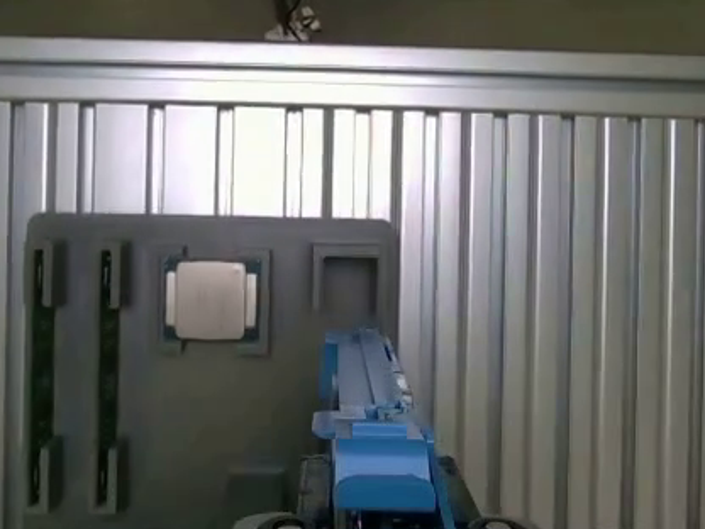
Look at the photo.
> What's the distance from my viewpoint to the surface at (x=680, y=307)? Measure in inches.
Somewhere near 15.8 inches.
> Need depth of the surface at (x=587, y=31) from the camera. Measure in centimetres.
121.6 centimetres or so.
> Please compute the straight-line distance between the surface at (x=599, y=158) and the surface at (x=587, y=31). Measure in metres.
Straight line: 0.946 metres.
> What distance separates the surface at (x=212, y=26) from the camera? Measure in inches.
It's 46.1 inches away.
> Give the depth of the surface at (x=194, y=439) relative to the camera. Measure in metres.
Depth: 0.372 metres.
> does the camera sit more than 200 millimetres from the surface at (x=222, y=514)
yes
